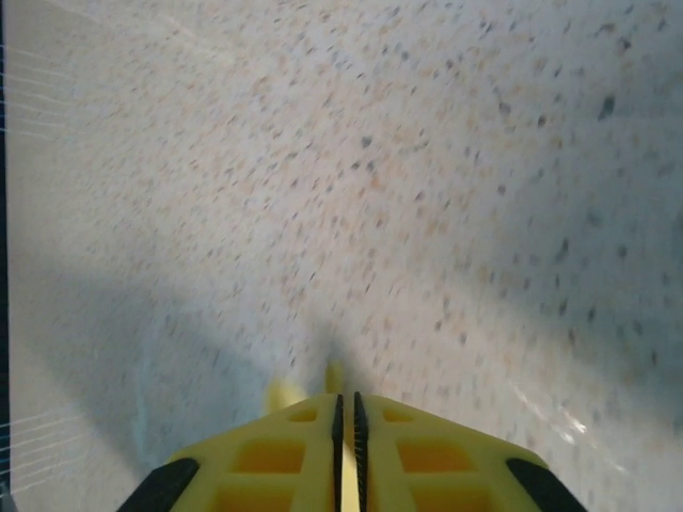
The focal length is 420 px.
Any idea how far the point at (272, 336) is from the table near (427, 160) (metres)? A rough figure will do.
roughly 0.10 m
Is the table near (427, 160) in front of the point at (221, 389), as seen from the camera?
yes
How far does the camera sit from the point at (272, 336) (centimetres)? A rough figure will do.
roughly 18 cm
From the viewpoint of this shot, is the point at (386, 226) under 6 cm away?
no
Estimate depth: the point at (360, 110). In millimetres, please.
roughly 145 mm
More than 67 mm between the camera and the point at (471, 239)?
yes
